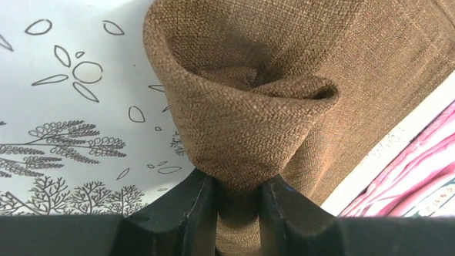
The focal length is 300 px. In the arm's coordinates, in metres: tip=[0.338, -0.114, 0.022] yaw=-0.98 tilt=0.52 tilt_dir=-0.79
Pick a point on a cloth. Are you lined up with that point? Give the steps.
Cloth: pixel (291, 55)
Spot straight below the gripper: (231, 152)
Error right in the picture ≈ 0.022 m
Error up in the picture ≈ 0.055 m
Picture right, in the arm's axes = (cos(yaw), sin(yaw)) = (cos(-0.98), sin(-0.98)) = (0.557, -0.830)
Picture up, in the arm's axes = (-sin(yaw), cos(yaw)) = (0.830, 0.557)
Move = error right × picture right + error up × picture up = 0.022 × (0.557, -0.830) + 0.055 × (0.830, 0.557) = (0.058, 0.012) m
New position = tip + move = (0.338, -0.114) + (0.058, 0.012) = (0.396, -0.102) m
Distance to move = √(0.058² + 0.012²) = 0.059 m
Lined up (within 0.02 m)? 0.059 ≥ 0.02, so no
